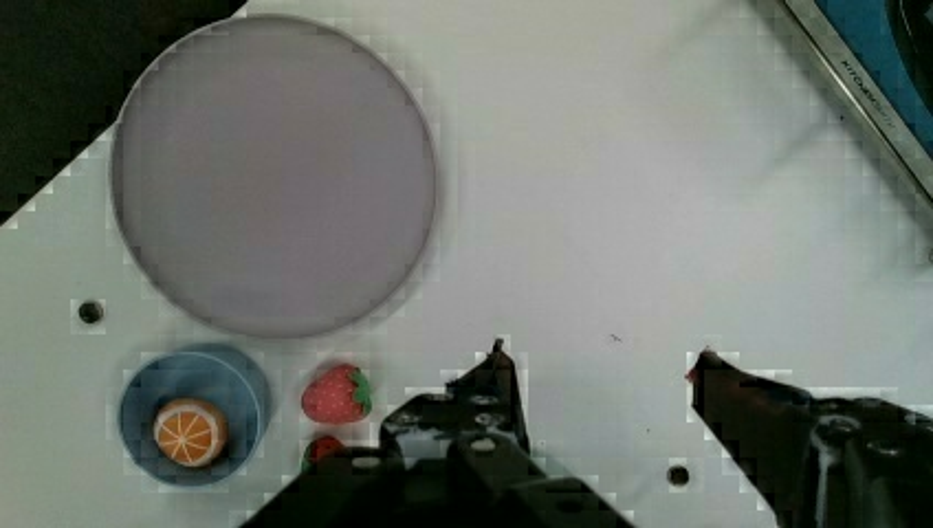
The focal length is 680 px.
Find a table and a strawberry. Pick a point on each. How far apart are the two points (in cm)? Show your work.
Table: pixel (615, 221), depth ≈ 54.3 cm
Strawberry: pixel (335, 394), depth ≈ 52.3 cm
Difference across the image ≈ 25.7 cm
Depth difference = 54.3 - 52.3 = 2.0 cm
Total distance = √(difference across the image² + depth difference²) = √(25.7² + 2.0²) = 25.8 cm
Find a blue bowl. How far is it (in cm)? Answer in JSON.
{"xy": [236, 386], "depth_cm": 53.0}
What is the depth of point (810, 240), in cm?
54.0
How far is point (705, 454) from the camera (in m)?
0.54
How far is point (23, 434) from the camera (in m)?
0.55
